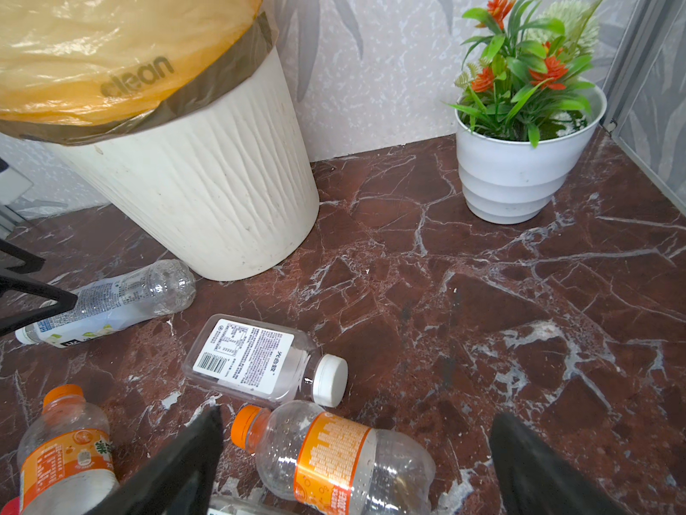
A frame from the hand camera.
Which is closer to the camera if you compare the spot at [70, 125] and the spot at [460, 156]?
The spot at [70, 125]
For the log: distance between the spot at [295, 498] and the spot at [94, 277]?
Around 47.4 cm
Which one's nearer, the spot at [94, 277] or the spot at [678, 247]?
The spot at [678, 247]
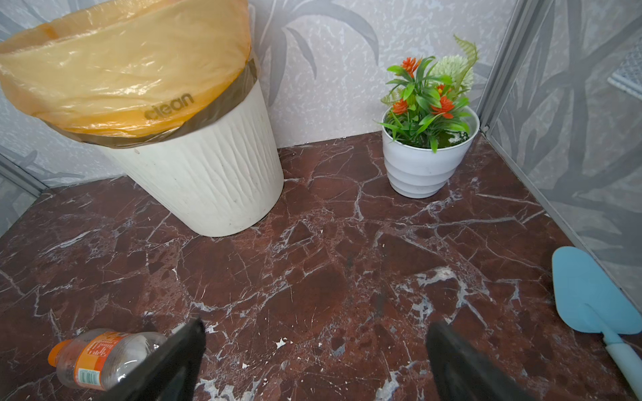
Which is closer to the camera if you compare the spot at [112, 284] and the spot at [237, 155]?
The spot at [237, 155]
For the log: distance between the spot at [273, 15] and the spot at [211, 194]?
Around 31.2 cm
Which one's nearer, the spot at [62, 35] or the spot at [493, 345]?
The spot at [493, 345]
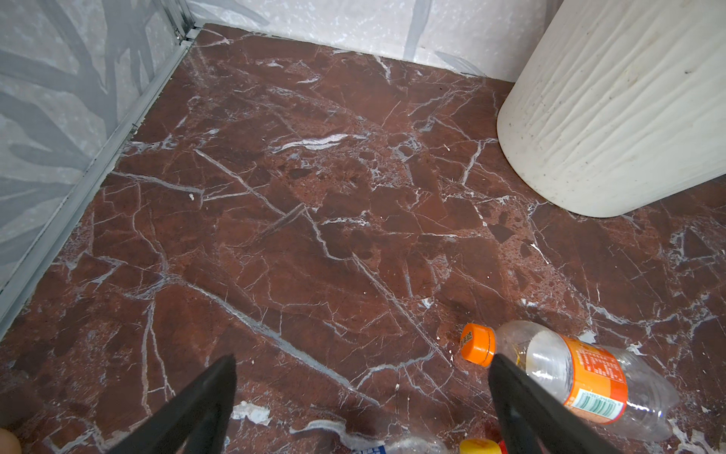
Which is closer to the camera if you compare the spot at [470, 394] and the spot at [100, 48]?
The spot at [470, 394]
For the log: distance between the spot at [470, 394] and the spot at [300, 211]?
Around 24.2 cm
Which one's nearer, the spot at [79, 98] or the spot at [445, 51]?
The spot at [79, 98]
